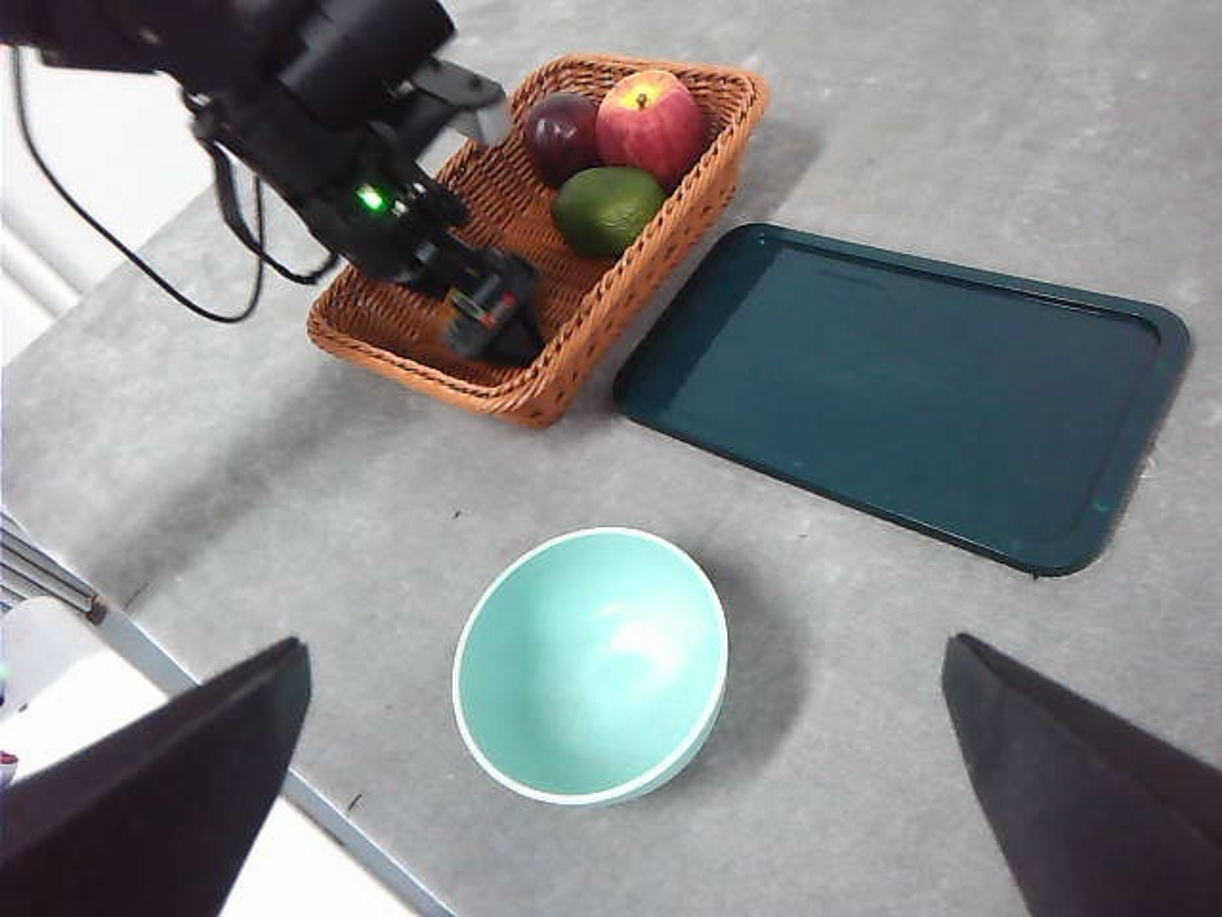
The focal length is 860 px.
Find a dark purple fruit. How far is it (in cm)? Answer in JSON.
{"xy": [564, 136], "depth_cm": 56.5}
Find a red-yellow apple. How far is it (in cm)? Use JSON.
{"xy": [648, 119], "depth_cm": 53.2}
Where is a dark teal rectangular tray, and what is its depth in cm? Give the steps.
Location: (900, 390)
Edges: (684, 287), (1142, 457)
Size in the image = sqrt((1142 - 684)**2 + (457 - 287)**2) = 489 px
Physical size ~ 26.7 cm
Depth = focal length * physical size / size in the image = 860 * 26.7 / 489 = 47.0 cm
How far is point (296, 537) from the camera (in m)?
0.52
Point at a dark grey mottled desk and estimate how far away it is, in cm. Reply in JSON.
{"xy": [915, 115], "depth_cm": 57.8}
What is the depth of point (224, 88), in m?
0.38
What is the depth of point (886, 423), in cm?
44.2
